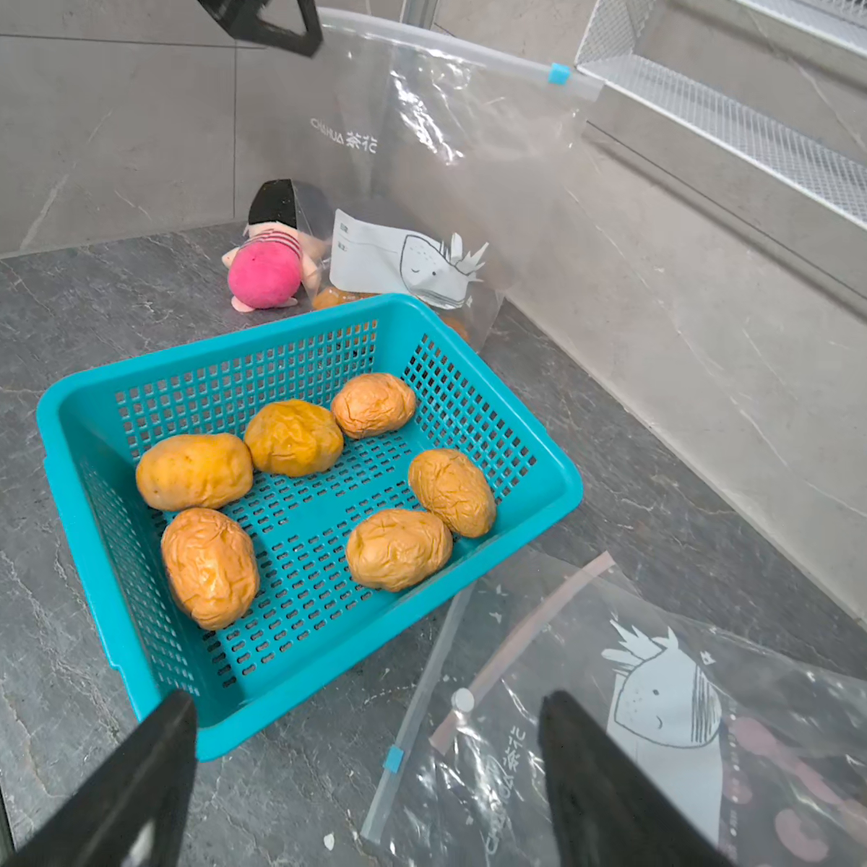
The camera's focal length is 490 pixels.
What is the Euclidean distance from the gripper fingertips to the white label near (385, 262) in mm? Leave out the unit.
426
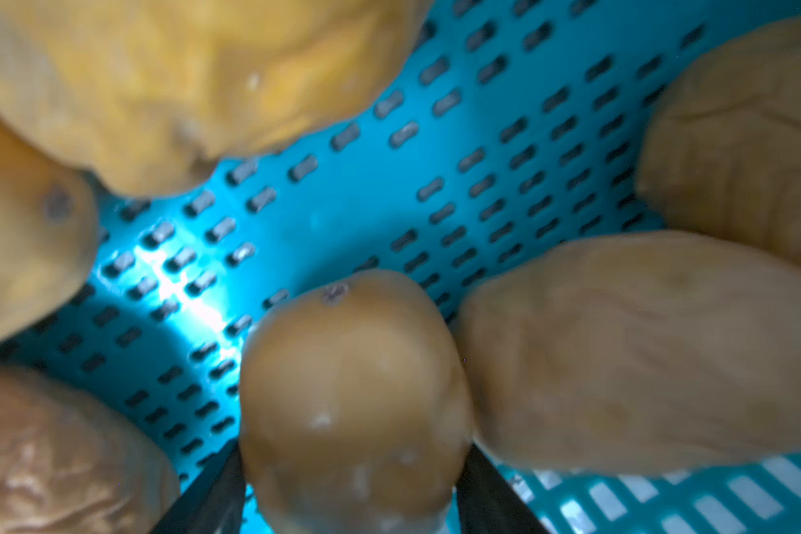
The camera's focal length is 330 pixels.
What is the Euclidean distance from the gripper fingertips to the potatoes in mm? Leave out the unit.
34
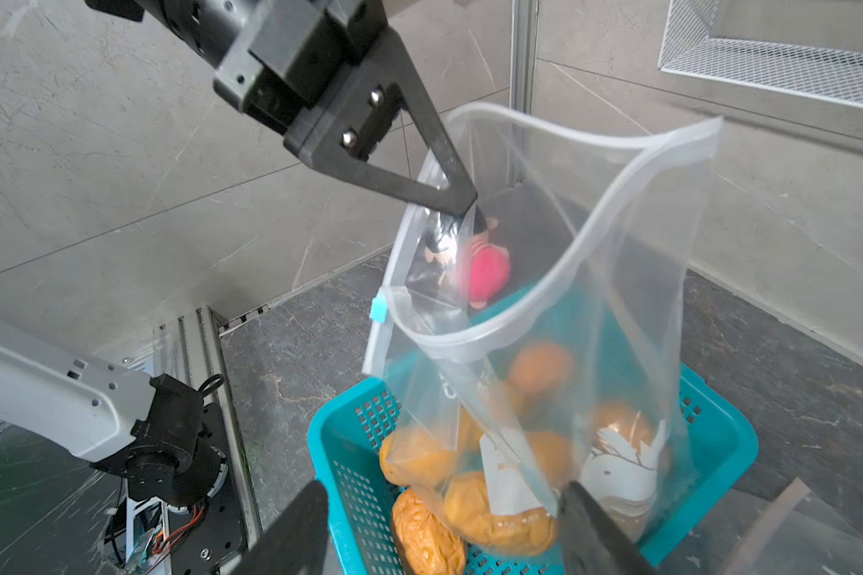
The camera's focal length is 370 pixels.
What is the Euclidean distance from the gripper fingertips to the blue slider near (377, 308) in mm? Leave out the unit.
115
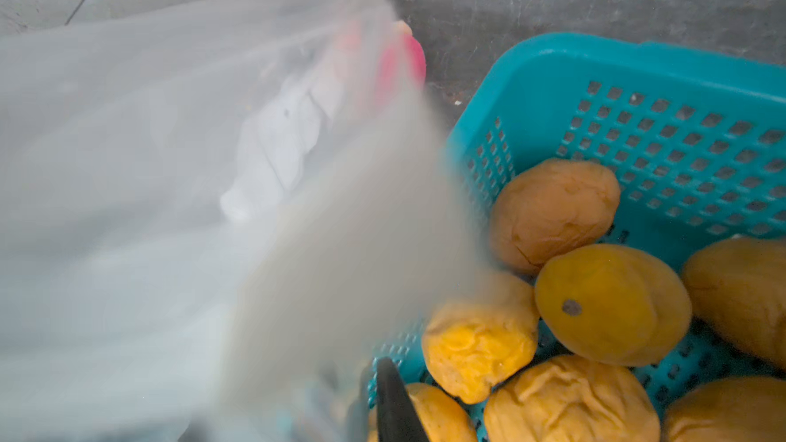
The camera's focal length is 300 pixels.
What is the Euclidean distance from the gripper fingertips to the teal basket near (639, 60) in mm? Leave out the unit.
194
